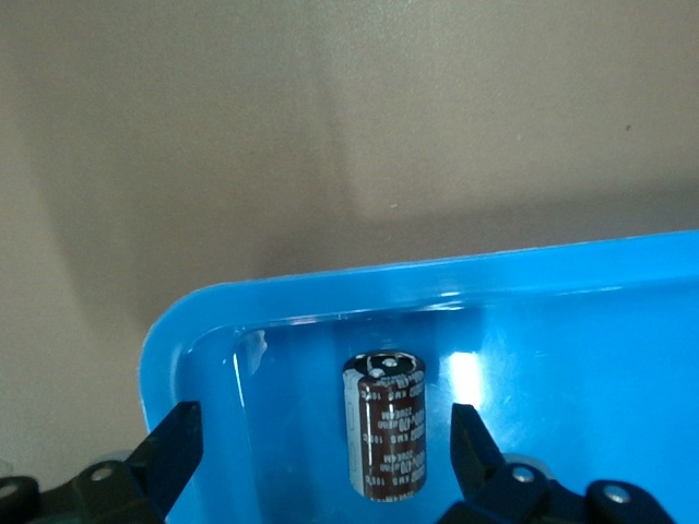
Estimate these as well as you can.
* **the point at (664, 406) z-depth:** 0.170 metres
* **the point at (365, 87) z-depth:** 0.154 metres
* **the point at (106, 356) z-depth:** 0.175 metres
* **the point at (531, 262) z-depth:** 0.131 metres
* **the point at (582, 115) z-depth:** 0.153 metres
